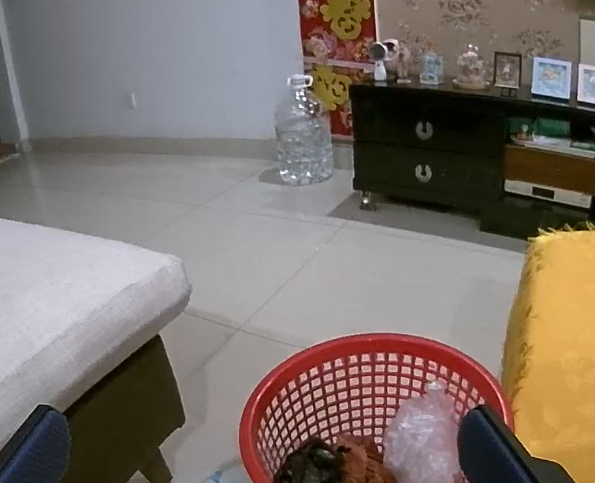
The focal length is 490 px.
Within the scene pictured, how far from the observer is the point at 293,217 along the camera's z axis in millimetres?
1667

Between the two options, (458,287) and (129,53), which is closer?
(458,287)

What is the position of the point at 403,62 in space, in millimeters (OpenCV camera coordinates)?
(351, -583, 1487)

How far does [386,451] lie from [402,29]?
5.684 feet

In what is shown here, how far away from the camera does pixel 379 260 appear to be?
4.460ft

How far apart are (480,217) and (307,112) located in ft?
2.620

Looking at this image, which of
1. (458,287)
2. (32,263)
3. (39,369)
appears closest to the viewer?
(39,369)

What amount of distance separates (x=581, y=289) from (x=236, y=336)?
78.9 cm

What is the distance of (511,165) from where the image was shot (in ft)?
4.564

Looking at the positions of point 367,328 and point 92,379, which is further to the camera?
point 367,328

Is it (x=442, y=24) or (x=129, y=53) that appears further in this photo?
(x=129, y=53)

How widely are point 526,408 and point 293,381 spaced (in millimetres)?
200

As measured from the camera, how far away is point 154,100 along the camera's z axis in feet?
8.274

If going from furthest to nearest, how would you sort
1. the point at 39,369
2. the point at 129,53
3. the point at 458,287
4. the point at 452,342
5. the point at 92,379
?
the point at 129,53
the point at 458,287
the point at 452,342
the point at 92,379
the point at 39,369

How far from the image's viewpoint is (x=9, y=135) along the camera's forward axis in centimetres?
333.2

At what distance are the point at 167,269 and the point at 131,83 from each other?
233.1cm

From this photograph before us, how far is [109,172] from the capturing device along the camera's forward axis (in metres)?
2.401

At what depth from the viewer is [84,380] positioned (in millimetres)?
456

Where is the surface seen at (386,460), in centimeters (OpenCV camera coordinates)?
(7.3, 17.1, 35.2)

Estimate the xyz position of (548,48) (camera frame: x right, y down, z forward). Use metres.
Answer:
(0.909, -0.705, 1.493)

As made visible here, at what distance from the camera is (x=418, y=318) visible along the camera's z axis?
1.108 m

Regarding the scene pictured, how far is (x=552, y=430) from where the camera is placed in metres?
0.320

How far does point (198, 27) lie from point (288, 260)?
1423mm
